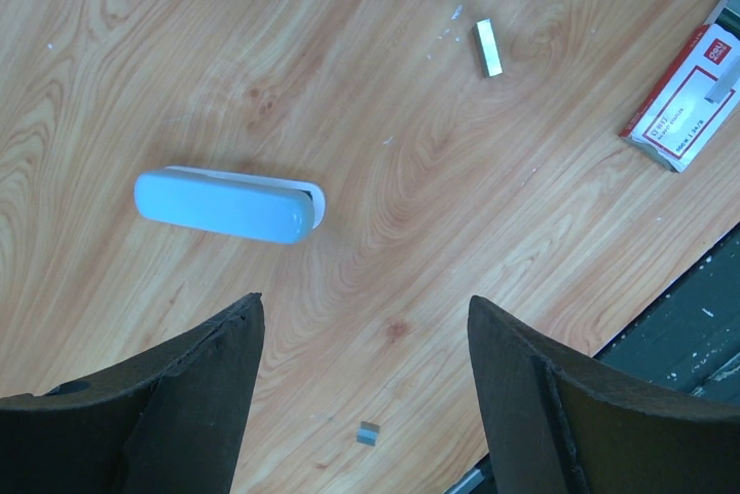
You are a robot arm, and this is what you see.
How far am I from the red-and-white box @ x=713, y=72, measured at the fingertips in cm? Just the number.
23.3

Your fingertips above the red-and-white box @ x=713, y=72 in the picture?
no

